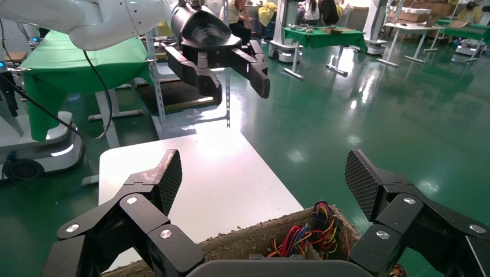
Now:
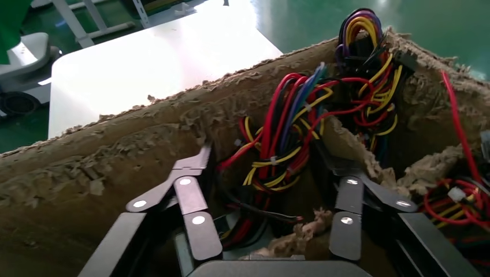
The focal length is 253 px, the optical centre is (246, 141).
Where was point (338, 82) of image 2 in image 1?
[313, 228]
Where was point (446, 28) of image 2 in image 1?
[394, 155]
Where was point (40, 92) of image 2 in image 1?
[48, 162]
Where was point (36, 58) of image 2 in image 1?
[58, 134]
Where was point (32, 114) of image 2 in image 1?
[31, 180]
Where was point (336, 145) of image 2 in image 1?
[311, 256]
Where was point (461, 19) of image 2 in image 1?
[405, 150]
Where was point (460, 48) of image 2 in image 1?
[405, 172]
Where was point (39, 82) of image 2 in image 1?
[52, 154]
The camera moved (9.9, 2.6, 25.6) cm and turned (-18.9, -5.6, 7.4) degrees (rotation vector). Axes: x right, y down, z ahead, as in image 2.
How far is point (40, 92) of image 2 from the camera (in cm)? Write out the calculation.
Same point in image 1: (48, 162)
Lens distortion: small
Corrected for the turn = (48, 162) rotated by (18.9, 5.6, -7.4) degrees = (82, 102)
Disparity in x = 82 - 40 = 42 px
Pixels from centre = 82 - 246 = -164 px
Depth = (focal length × move right - pixels from centre × move ahead) / disparity = (253 × 9.9 - (-164) × 25.6) / 42 = (2504.7 - (-4198.4)) / 42 = 6703.1 / 42 = 159.6 cm
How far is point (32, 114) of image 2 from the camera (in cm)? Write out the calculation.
Same point in image 1: (31, 180)
Lens distortion: small
Corrected for the turn = (31, 180) rotated by (18.9, 5.6, -7.4) degrees = (74, 120)
Disparity in x = 74 - 32 = 42 px
Pixels from centre = 74 - 246 = -172 px
Depth = (focal length × move right - pixels from centre × move ahead) / disparity = (253 × 9.9 - (-172) × 25.6) / 42 = (2504.7 - (-4403.2)) / 42 = 6907.9 / 42 = 164.5 cm
